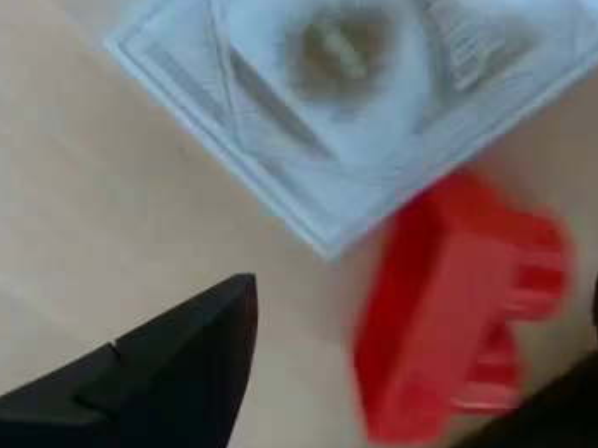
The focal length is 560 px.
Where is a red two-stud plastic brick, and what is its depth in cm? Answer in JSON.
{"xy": [476, 254], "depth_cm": 13.0}
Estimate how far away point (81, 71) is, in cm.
11.9
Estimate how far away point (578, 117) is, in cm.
13.8
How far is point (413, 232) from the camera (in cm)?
14.4
